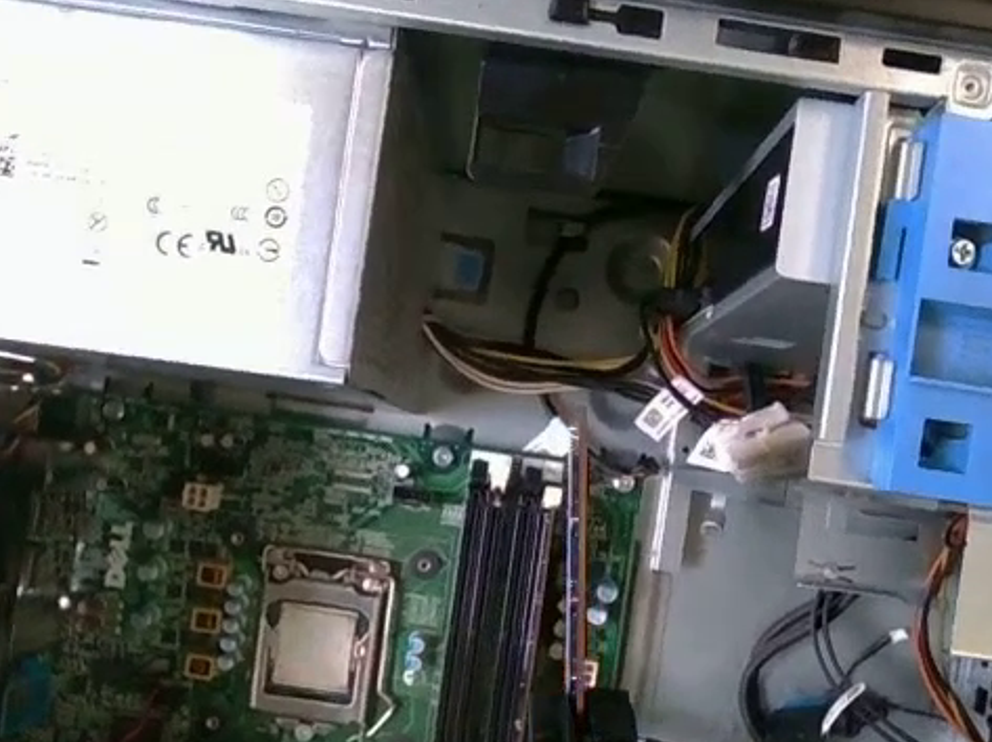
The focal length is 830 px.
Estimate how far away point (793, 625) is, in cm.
33.9
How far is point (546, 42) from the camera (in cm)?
17.8
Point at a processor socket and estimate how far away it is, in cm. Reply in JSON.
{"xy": [326, 657], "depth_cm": 32.5}
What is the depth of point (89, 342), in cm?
18.5
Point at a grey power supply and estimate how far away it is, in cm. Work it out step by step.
Position in the image: (95, 187)
Opposite edges: (122, 361), (172, 7)
Apparent span = √((172 − 122)² + (361 − 7)²) = 358 px
Actual span ≈ 8.0 cm
Distance = focal length × actual span ÷ apparent span = 830 × 8.0 ÷ 358 = 18.5 cm
